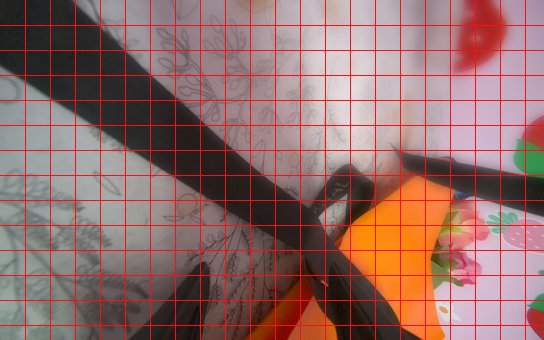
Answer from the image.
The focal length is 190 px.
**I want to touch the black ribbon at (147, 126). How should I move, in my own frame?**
4.5 centimeters left, then 6.7 centimeters up, then 1.0 centimeters forward

